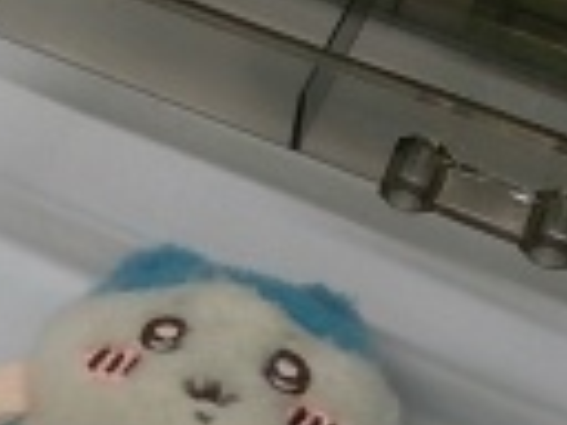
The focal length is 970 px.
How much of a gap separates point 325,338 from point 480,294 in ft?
0.187

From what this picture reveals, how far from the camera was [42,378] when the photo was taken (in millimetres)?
157

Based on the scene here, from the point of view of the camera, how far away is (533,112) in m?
0.240

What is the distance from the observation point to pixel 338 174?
0.225 meters

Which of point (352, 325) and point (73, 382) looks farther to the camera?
point (352, 325)

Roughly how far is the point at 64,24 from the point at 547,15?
0.108 m

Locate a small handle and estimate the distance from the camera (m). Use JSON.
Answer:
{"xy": [489, 197], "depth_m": 0.166}

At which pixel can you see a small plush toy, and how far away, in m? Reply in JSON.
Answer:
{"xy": [205, 413], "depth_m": 0.150}

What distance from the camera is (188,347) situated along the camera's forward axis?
15.5 cm

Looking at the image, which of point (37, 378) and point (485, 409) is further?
point (485, 409)

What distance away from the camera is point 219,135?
22.8 cm

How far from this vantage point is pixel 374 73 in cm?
15.9

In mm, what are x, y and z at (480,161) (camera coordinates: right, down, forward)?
(33, -8, 165)

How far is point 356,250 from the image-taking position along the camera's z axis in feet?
0.701

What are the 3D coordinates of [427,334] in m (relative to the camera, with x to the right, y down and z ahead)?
(0.029, 0.026, 0.203)

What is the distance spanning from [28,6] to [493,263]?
112 mm

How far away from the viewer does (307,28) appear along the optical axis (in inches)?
9.86

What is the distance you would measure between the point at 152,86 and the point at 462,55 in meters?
0.092
